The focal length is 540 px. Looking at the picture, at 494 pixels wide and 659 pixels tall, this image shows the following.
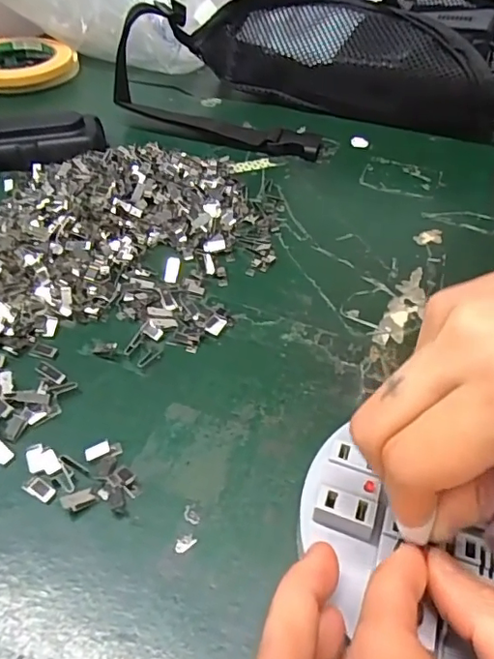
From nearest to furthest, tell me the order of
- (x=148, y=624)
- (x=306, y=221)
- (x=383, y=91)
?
(x=148, y=624) → (x=306, y=221) → (x=383, y=91)

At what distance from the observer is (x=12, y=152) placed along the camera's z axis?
0.39 metres

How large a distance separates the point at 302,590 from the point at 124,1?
20.84 inches

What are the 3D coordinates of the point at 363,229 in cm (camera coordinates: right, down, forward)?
(7.5, -6.5, 34.5)

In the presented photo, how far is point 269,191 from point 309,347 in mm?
144

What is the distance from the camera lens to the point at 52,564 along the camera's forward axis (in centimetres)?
20.9

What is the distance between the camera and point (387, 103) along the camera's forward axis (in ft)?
1.41

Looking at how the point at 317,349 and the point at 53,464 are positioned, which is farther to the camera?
the point at 317,349

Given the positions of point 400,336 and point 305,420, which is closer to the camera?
point 305,420

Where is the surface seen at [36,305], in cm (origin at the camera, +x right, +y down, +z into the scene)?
(-11.1, -1.4, 29.1)

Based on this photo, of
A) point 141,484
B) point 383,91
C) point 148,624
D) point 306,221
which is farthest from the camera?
point 383,91

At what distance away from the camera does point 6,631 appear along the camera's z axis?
19.5 cm

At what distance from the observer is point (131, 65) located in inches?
20.95

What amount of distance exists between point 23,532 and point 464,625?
0.15 m

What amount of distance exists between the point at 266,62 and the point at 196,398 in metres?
0.33

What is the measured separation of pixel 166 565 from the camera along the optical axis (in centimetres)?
21.0

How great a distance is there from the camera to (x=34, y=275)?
0.979ft

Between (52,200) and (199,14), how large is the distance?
1.057ft

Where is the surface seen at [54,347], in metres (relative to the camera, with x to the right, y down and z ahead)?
(-0.096, 0.008, 0.277)

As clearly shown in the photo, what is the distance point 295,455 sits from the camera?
23.8 cm

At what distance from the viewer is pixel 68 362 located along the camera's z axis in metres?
0.27

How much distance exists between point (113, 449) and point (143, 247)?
0.14m

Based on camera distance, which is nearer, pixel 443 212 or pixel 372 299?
pixel 372 299
